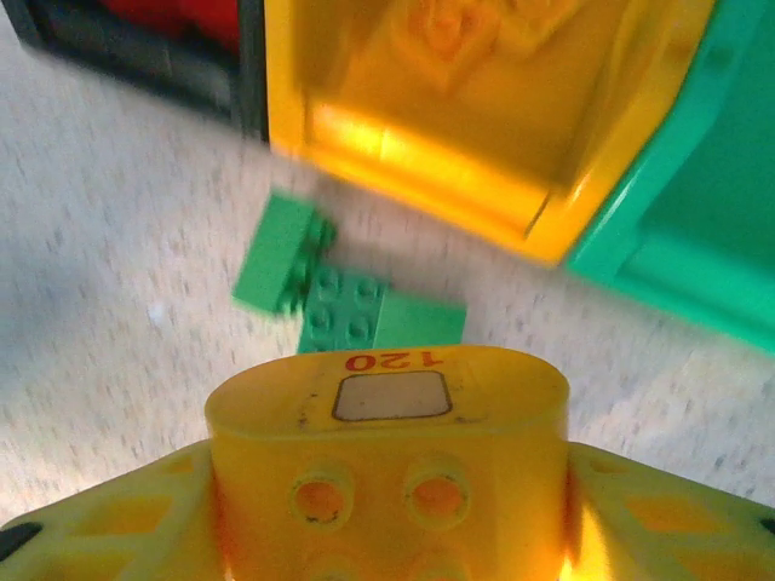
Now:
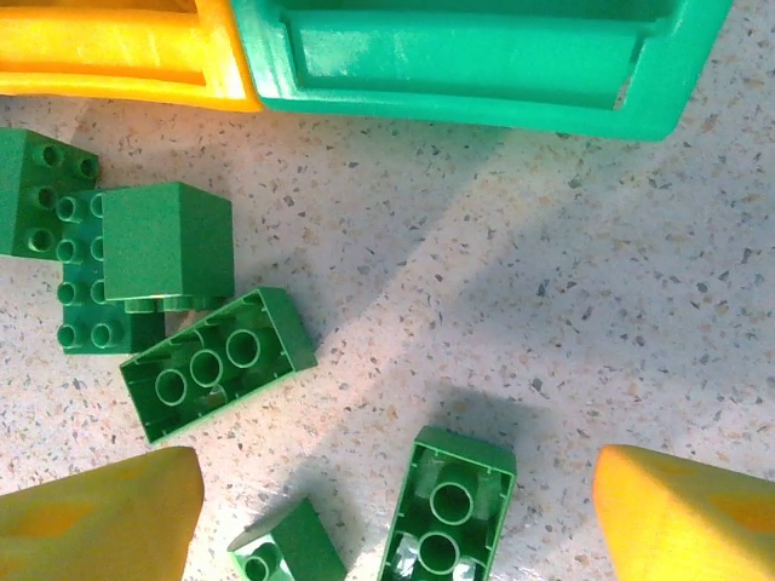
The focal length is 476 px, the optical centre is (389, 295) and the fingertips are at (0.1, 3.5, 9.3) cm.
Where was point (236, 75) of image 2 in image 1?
[563, 244]
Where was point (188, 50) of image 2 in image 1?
[525, 205]
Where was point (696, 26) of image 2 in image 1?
out of view
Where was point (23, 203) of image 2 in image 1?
[292, 272]
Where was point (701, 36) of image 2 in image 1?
out of view
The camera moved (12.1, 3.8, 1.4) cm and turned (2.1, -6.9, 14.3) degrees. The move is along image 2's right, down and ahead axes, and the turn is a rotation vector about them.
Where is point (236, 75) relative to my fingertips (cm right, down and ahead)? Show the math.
In image 1: (563, 244)
Lens distortion: small
Without the rotation = (563, 244) rotated by (-2.1, 6.9, -14.3) degrees = (613, 209)
Parallax in x = 613 − 236 = 377 px
Pixels from centre = 613 − 389 = 224 px
Depth = (focal length × move right − pixels from centre × move ahead) ÷ parallax = (476 × 12.1 − 224 × 1.4) ÷ 377 = (5759.6 − 313.6) ÷ 377 = 5446 ÷ 377 = 14.4 cm
Right of the camera = (x − centre x) × depth ÷ focal length = (236 − 389) × 14.4 ÷ 476 = -4.6 cm
Down from the camera = (y − centre y) × depth ÷ focal length = (75 − 295) × 14.4 ÷ 476 = -6.7 cm
From the fingertips = (right, down, depth) − fingertips = (-4.6, -6.7, 14.4) − (0.1, 3.5, 9.3) = (-4.7, -10.2, 5.1) cm
If I closed now, would that point be between the fingertips? no
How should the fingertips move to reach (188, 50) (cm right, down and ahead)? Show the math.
In image 1: (525, 205)
Lens distortion: small
Without the rotation = (525, 205) rotated by (-2.1, 6.9, -14.3) degrees = (562, 181)
Parallax in x = 562 − 188 = 374 px
Pixels from centre = 562 − 389 = 173 px
Depth = (focal length × move right − pixels from centre × move ahead) ÷ parallax = (476 × 12.1 − 173 × 1.4) ÷ 374 = (5759.6 − 242.2) ÷ 374 = 5517.4 ÷ 374 = 14.8 cm
Right of the camera = (x − centre x) × depth ÷ focal length = (188 − 389) × 14.8 ÷ 476 = -6.2 cm
Down from the camera = (y − centre y) × depth ÷ focal length = (50 − 295) × 14.8 ÷ 476 = -7.6 cm
From the fingertips = (right, down, depth) − fingertips = (-6.2, -7.6, 14.8) − (0.1, 3.5, 9.3) = (-6.3, -11.1, 5.5) cm
If I closed now, would that point be between the fingertips? no
